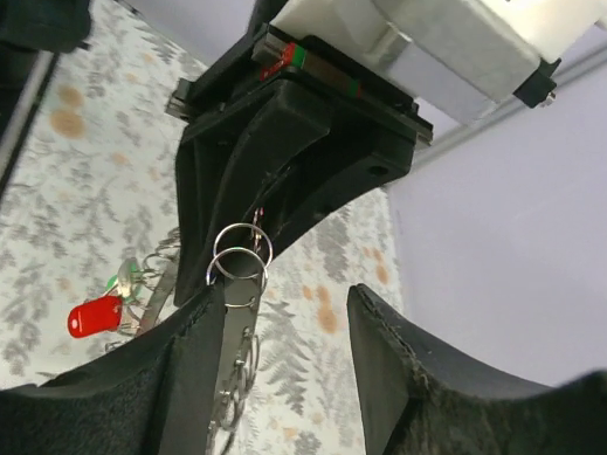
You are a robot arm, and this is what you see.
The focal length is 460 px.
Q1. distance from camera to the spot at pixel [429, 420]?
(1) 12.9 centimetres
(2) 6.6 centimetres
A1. (2)

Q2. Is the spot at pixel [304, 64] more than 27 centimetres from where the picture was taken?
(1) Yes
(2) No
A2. (2)

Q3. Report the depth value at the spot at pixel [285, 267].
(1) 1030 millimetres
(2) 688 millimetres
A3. (2)

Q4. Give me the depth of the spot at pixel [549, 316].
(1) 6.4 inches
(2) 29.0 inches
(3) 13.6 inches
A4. (2)

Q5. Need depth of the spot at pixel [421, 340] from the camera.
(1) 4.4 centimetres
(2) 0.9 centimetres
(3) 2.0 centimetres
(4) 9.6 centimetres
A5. (4)

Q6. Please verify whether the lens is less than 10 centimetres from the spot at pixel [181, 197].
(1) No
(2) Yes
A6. (1)

